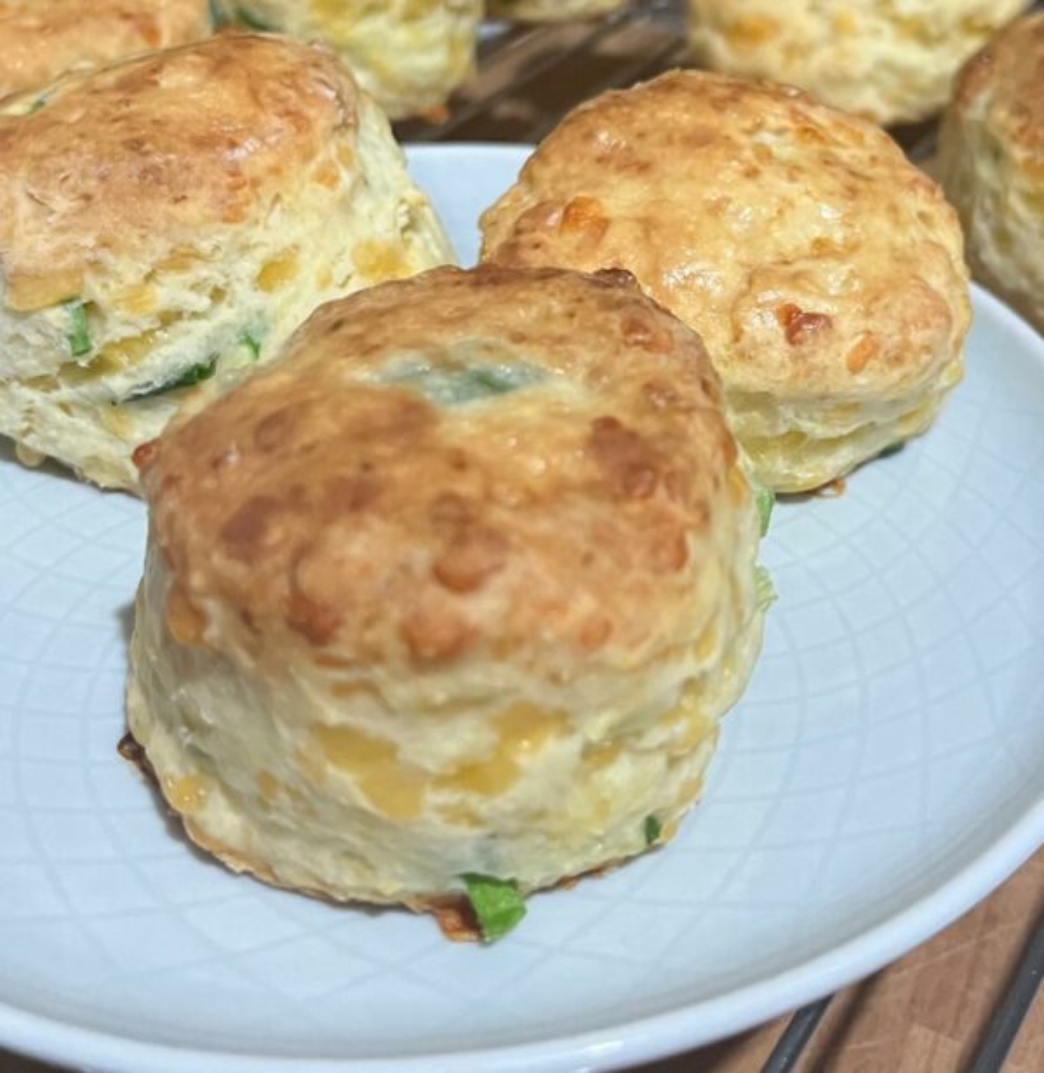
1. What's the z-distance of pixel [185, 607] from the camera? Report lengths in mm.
Approx. 225mm
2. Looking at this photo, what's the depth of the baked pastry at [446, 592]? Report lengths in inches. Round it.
Approx. 8in
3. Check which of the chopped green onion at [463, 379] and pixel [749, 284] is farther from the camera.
Pixel [749, 284]
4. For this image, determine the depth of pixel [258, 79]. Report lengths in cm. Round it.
Approx. 28cm
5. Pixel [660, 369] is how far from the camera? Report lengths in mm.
Approx. 238mm
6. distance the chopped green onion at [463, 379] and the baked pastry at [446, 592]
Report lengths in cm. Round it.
Approx. 3cm
